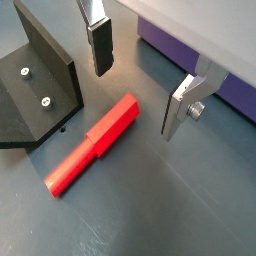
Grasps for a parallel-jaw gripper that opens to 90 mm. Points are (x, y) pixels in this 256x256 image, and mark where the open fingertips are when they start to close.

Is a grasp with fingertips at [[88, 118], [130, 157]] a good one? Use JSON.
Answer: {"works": true}

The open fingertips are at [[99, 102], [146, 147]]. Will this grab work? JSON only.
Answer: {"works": true}

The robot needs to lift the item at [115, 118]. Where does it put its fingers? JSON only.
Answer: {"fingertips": [[86, 130], [111, 165]]}

